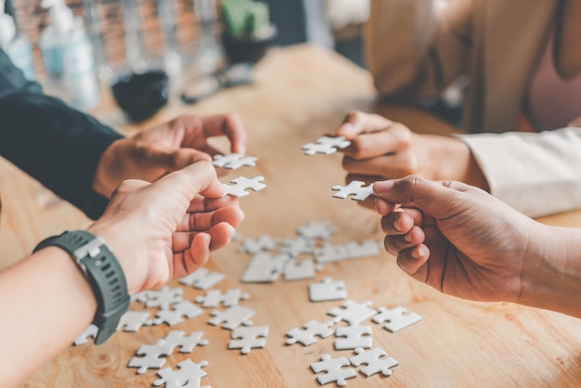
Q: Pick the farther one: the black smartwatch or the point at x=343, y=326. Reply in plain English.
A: The point at x=343, y=326 sits farther back.
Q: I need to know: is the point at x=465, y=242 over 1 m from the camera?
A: No
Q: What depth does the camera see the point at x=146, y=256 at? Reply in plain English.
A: Estimated at 0.577 m.
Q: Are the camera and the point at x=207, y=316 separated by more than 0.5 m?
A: Yes
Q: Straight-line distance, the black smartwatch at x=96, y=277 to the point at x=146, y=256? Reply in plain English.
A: About 0.045 m.
